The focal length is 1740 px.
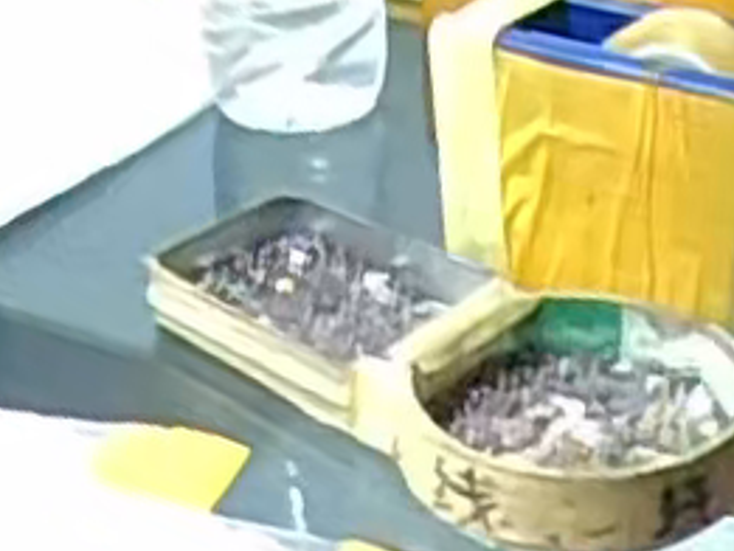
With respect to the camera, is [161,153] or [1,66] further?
[1,66]

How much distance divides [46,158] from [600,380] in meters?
0.41

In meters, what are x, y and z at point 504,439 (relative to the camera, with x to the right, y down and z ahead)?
(0.034, 0.040, 0.428)

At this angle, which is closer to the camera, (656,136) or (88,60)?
(656,136)

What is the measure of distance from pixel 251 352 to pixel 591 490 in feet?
0.37

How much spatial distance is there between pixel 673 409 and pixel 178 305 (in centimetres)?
13.3

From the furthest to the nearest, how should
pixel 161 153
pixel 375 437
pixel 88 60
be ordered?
1. pixel 88 60
2. pixel 161 153
3. pixel 375 437

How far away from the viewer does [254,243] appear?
0.51m

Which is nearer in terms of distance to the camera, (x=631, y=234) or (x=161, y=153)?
(x=631, y=234)

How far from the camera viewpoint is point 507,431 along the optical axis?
428 mm

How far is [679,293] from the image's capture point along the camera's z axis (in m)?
0.45

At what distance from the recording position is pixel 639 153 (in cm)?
42.9

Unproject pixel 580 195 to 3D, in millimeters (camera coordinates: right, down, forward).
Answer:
(55, -21, 445)

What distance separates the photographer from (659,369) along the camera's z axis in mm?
442

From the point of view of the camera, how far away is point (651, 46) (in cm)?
42.5

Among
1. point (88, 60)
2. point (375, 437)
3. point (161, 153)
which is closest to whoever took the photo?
point (375, 437)

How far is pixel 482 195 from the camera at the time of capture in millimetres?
461

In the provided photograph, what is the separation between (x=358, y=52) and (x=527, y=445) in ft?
0.78

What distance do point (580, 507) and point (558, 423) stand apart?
5.0 centimetres

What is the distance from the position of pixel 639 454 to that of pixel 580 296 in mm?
50

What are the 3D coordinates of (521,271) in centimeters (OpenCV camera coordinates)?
(4.1, -0.1, 46.3)

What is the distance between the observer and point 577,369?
44.5cm

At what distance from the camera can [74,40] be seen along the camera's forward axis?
0.77 metres
